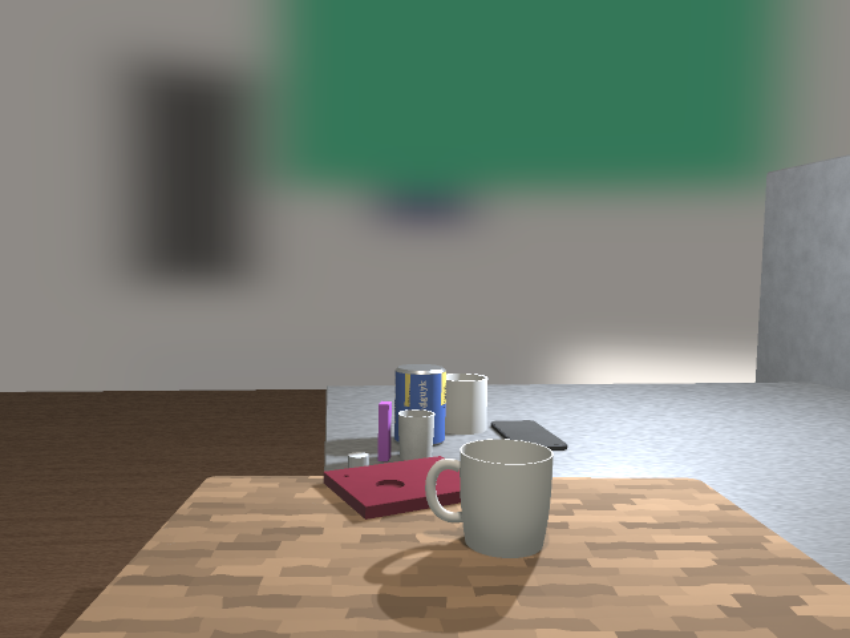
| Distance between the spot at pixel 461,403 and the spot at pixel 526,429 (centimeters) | 10.9cm |
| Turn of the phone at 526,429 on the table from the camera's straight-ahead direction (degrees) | 10° |
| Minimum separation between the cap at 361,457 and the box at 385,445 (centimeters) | 2.3cm |
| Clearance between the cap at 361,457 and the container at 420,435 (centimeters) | 5.3cm |
